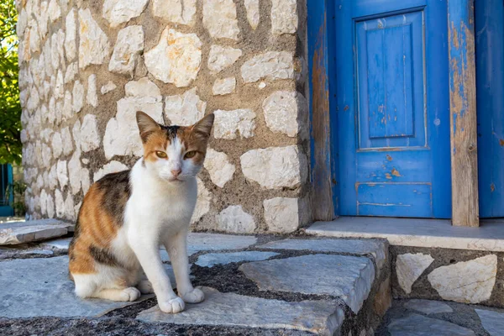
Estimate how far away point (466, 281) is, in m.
2.090
